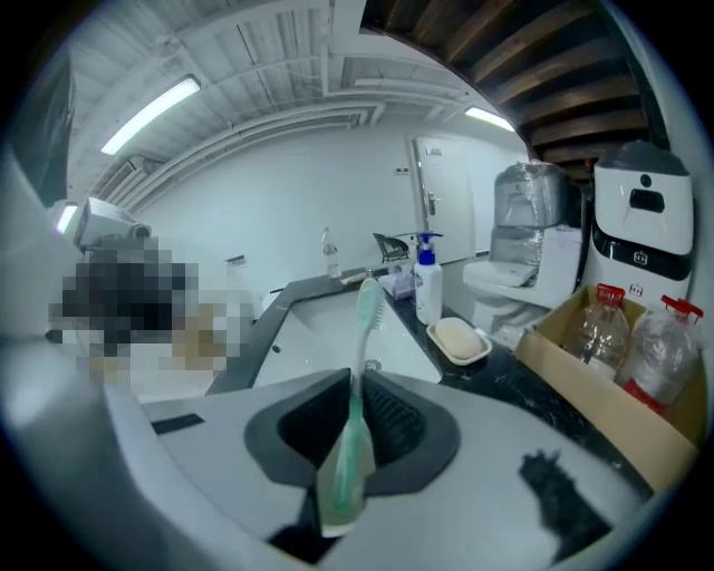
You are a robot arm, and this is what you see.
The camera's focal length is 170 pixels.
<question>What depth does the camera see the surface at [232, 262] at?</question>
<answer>7 ft</answer>
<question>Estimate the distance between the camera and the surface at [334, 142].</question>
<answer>6 ft</answer>
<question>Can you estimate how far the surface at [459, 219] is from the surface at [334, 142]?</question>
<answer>7 ft</answer>
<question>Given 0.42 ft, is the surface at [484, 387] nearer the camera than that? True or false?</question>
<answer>false</answer>
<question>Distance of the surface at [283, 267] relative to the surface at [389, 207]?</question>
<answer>6 ft</answer>
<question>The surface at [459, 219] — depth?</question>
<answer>8 ft</answer>
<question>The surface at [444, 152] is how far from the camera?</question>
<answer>7 ft</answer>
